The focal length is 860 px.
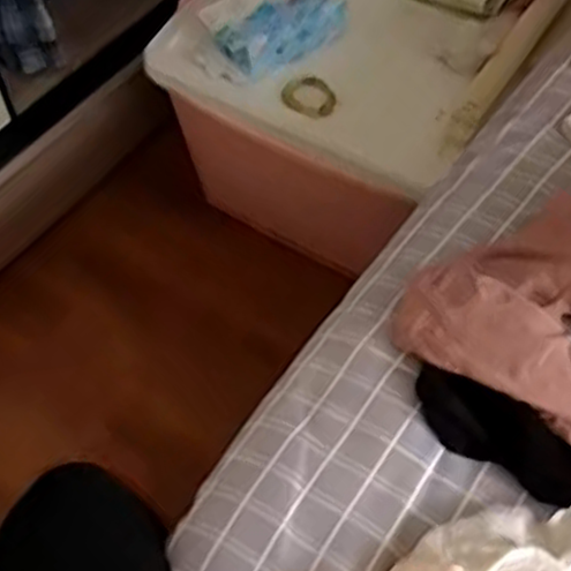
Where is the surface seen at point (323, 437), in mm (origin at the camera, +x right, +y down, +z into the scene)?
(30, 119, 664)

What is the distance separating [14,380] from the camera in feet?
4.108

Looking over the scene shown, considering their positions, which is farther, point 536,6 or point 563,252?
point 536,6

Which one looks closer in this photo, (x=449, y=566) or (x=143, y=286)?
(x=449, y=566)

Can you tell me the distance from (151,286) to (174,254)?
63 millimetres

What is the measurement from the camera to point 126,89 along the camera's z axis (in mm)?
1474

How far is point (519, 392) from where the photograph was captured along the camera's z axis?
650 millimetres

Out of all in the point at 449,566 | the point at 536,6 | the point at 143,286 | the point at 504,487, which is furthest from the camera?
the point at 143,286

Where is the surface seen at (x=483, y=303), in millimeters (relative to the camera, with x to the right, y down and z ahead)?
(156, 15, 677)

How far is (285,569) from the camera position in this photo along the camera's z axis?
594mm

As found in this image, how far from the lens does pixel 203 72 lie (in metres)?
1.211

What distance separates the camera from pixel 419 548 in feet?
1.952

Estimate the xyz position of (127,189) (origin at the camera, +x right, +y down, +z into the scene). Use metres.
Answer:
(-0.260, -0.156, 1.447)

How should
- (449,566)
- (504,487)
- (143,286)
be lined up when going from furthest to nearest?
(143,286), (504,487), (449,566)

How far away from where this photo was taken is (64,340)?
50.65 inches

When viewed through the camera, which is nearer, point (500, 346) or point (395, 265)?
point (500, 346)

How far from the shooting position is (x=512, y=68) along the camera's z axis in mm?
1140

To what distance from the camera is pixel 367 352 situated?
71.7 cm

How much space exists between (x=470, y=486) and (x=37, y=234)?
0.959 m

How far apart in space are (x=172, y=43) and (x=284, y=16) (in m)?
0.174

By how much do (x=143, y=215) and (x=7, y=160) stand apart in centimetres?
22.0

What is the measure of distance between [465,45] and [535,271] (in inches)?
22.93

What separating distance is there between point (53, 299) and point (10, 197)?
0.536ft
